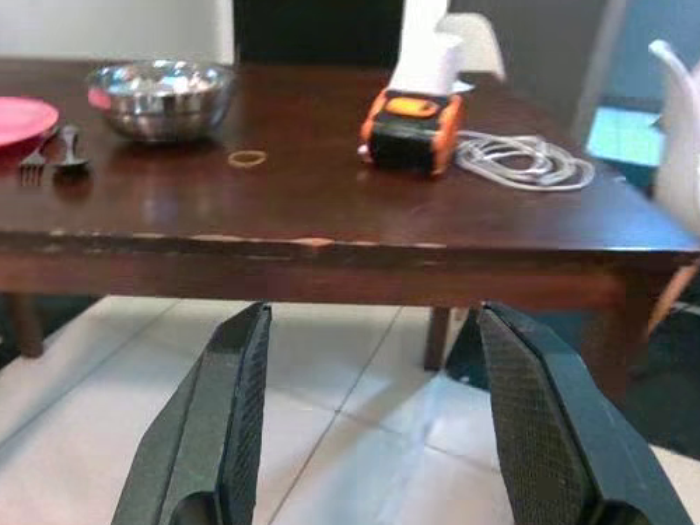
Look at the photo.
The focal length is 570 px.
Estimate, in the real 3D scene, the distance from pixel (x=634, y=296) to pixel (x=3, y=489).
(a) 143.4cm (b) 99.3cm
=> (b)
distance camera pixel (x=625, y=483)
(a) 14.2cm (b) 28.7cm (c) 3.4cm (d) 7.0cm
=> (d)
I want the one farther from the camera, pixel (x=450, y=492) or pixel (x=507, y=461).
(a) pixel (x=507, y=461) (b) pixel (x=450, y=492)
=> (b)
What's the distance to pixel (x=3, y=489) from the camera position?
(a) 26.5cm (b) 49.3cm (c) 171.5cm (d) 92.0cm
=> (d)
